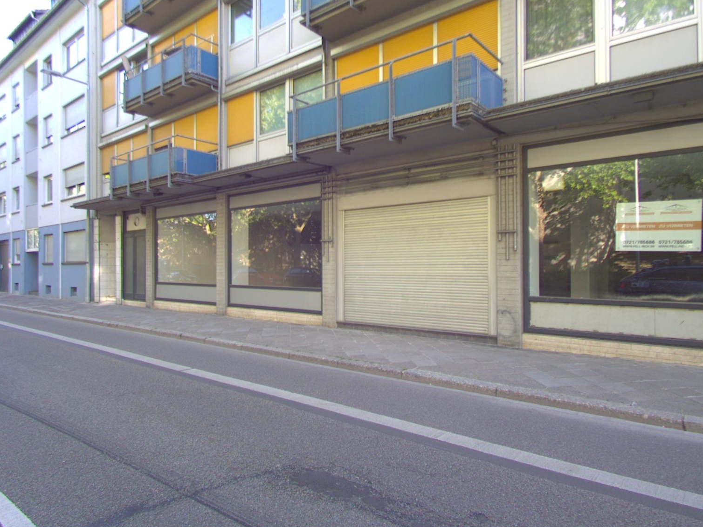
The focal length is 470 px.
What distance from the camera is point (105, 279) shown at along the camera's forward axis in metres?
17.9

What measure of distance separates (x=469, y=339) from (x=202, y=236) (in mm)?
11458

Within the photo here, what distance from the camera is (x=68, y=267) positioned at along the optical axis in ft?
64.2

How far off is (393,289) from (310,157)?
3123 mm

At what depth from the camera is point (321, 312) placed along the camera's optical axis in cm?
1073

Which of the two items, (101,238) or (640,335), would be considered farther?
(101,238)

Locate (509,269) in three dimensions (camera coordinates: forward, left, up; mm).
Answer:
(8144, -2657, -93)

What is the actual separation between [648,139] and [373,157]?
15.2 feet

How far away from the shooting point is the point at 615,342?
23.9 ft

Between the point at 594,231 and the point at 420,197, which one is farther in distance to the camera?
the point at 594,231

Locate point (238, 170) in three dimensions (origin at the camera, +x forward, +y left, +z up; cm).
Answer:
(1110, 275, 220)

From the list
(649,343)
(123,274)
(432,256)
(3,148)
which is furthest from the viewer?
(3,148)

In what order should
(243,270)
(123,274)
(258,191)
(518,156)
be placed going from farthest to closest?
(123,274), (243,270), (258,191), (518,156)

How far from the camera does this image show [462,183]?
878cm

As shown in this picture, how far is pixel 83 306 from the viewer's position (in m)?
16.8

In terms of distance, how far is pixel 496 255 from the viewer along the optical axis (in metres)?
8.39

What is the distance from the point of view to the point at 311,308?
11001 mm

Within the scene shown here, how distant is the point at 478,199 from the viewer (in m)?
8.58

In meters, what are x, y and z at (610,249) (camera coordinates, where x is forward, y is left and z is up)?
(14.28, -7.54, 0.40)

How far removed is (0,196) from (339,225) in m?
26.2

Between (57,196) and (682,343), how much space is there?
22.8 meters

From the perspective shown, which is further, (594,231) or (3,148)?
(3,148)

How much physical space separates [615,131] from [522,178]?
143 cm
